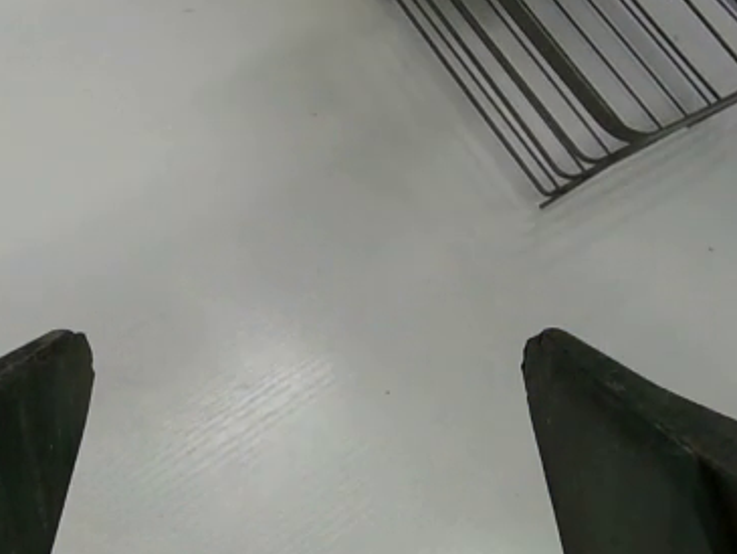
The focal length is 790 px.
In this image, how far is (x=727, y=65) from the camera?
2.196 ft

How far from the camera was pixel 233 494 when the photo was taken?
383 mm

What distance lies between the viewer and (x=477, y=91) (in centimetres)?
55.5

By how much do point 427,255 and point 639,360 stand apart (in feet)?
0.494

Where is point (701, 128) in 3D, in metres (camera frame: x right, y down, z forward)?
(0.260, -0.116, 0.622)

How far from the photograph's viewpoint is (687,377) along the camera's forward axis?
0.510 metres

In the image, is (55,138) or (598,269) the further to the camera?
(598,269)

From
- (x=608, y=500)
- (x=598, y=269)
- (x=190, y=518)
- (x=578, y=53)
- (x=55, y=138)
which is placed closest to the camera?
(x=608, y=500)

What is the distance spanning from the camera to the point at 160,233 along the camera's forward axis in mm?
428

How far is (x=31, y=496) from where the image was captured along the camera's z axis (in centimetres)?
12.1

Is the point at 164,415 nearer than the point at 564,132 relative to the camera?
Yes

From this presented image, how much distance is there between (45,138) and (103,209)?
0.177ft

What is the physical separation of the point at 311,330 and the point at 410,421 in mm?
73

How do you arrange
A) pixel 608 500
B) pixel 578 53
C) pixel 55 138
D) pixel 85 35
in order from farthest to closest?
1. pixel 578 53
2. pixel 85 35
3. pixel 55 138
4. pixel 608 500

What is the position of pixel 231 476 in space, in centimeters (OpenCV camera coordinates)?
(-6.8, 9.7, 38.7)

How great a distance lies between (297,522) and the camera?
1.273 ft

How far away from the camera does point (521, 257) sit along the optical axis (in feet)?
1.658

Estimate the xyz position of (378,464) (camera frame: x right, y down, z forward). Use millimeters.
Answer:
(5, 97, 415)

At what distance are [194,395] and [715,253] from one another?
0.382m

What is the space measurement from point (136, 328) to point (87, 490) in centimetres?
8.3

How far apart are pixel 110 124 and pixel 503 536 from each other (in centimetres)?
31.5

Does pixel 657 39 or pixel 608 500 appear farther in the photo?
pixel 657 39

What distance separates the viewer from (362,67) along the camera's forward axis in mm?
529
